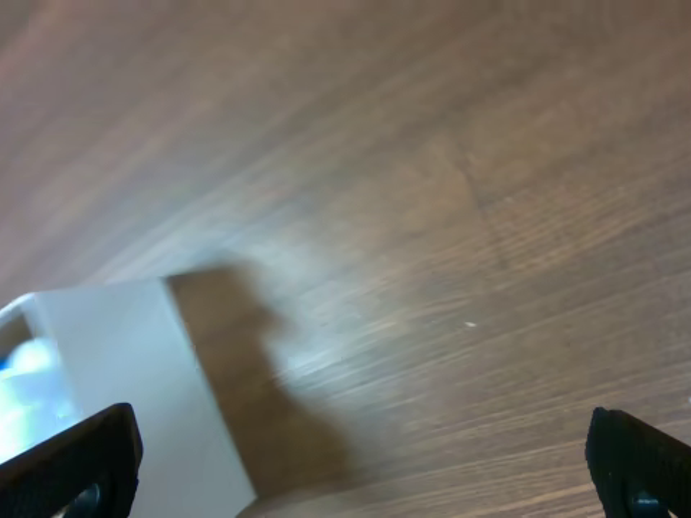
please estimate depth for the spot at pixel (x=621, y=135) 24.0cm
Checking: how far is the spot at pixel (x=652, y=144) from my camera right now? 23.4cm
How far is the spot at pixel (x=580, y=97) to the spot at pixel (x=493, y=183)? 6.6cm
